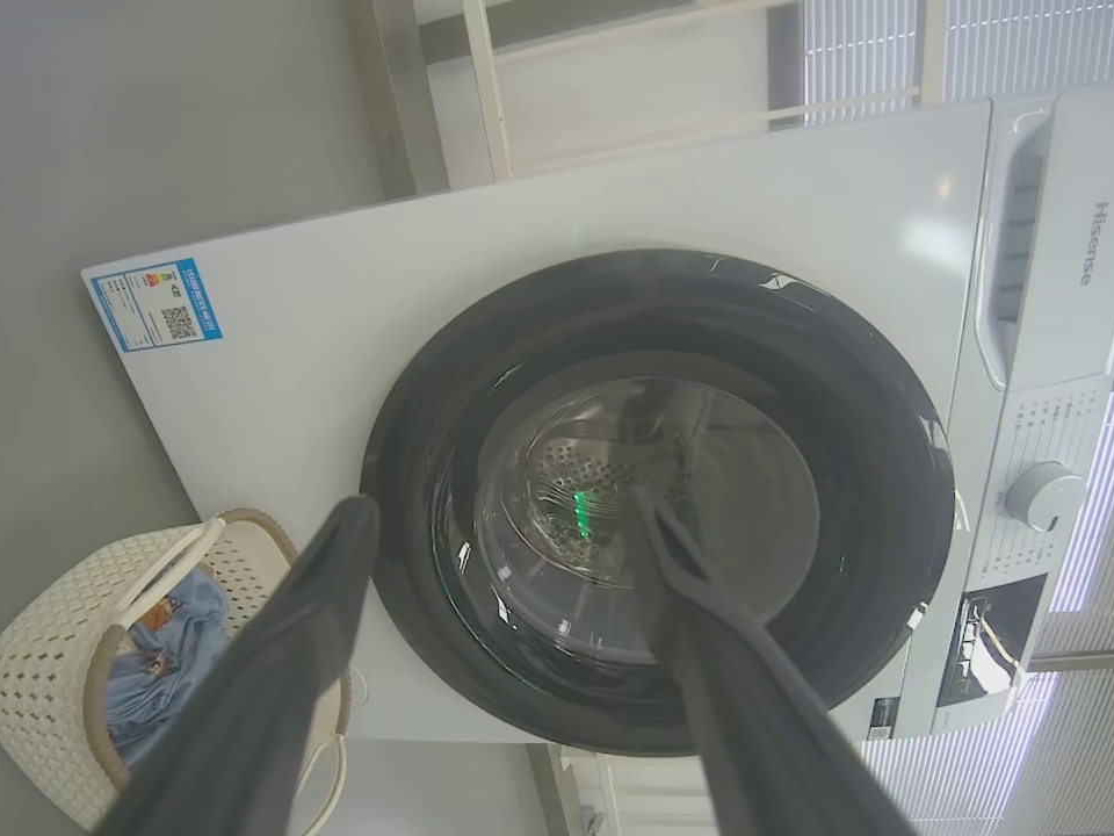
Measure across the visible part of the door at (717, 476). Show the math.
Physical size ≈ 46.7 cm
Edge pixels: (378, 592), (930, 405)
Size in the image = √((930 - 378)² + (592 - 405)²) = 583 px
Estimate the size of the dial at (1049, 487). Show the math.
Physical size ≈ 5.4 cm
Edge pixels: (1029, 525), (1061, 465)
Size in the image = √((1061 - 1029)² + (525 - 465)²) = 68 px
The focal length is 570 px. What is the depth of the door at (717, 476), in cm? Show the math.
Distance from the camera = focal length × physical size / size in the image = 570 × 46.7 / 583 = 45.7 cm
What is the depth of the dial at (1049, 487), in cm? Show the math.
Distance from the camera = focal length × physical size / size in the image = 570 × 5.4 / 68 = 45.3 cm
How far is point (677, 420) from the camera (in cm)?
48.8
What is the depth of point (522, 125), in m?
1.272
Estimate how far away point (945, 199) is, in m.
0.368
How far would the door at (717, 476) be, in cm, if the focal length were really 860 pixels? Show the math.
Distance from the camera = focal length × physical size / size in the image = 860 × 46.7 / 583 = 68.9 cm
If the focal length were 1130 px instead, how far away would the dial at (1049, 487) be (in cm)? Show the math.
Distance from the camera = focal length × physical size / size in the image = 1130 × 5.4 / 68 = 89.7 cm
